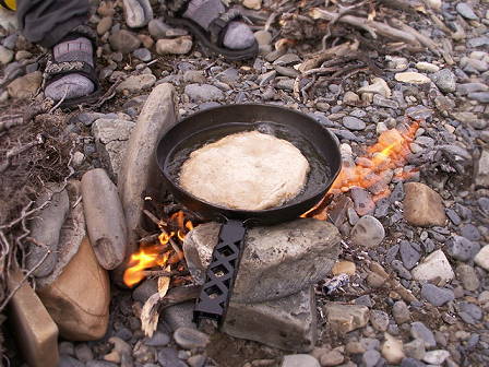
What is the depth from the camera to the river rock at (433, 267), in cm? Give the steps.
Edges: (411, 273), (454, 273)
Physical size parallel to the image plane ≈ 6.5 cm
Apparent size = 454 - 411 = 43 px
Focal length ≈ 490 px
Depth = focal length * physical size / apparent size = 490 * 6.5 / 43 = 74.1 cm
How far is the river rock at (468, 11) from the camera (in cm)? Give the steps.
Edges: (457, 3), (476, 19)
Physical size parallel to the image plane ≈ 7.5 cm
Apparent size = sqrt((476 - 457)^2 + (19 - 3)^2) = 25 px
Depth = focal length * physical size / apparent size = 490 * 7.5 / 25 = 147.0 cm
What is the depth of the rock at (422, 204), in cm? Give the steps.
Edges: (422, 183), (422, 226)
Physical size parallel to the image plane ≈ 7.1 cm
Apparent size = 226 - 183 = 43 px
Depth = focal length * physical size / apparent size = 490 * 7.1 / 43 = 80.9 cm
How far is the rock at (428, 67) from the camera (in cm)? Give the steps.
Edges: (415, 64), (438, 70)
Physical size parallel to the image plane ≈ 6.4 cm
Apparent size = sqrt((438 - 415)^2 + (70 - 64)^2) = 24 px
Depth = focal length * physical size / apparent size = 490 * 6.4 / 24 = 130.7 cm
